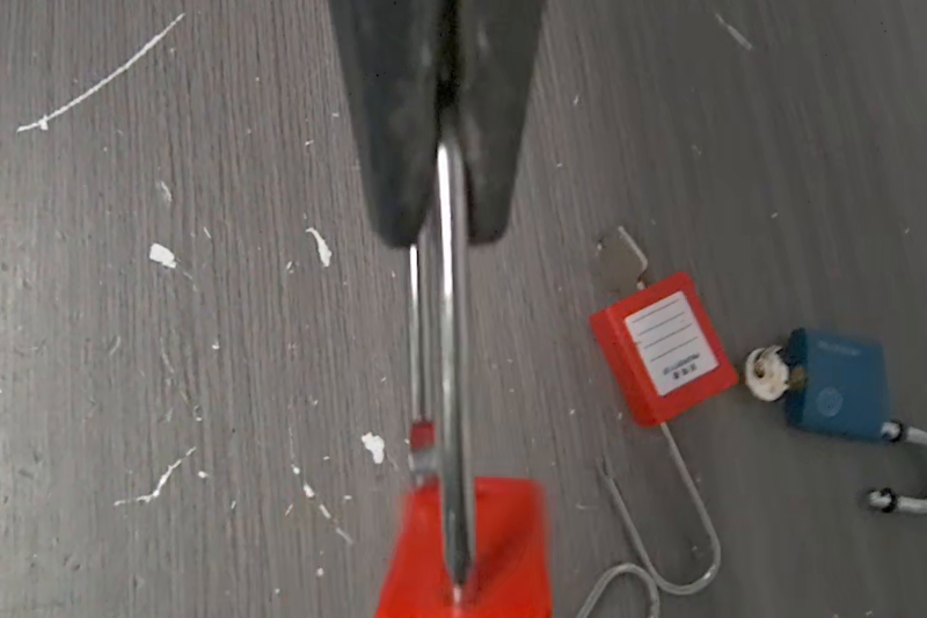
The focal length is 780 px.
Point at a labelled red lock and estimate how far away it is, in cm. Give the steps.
Position in the image: (661, 346)
Edge pixels: (615, 375), (713, 328)
Apparent span = sqrt((713 - 615)^2 + (375 - 328)^2) = 109 px
Physical span ≈ 4.2 cm
Distance from the camera = focal length * physical span / apparent span = 780 * 4.2 / 109 = 30.1 cm
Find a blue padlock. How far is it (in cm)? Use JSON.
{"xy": [834, 380], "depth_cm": 31.1}
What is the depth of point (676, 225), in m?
0.334
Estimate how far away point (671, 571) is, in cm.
29.8
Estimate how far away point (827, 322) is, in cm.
33.3
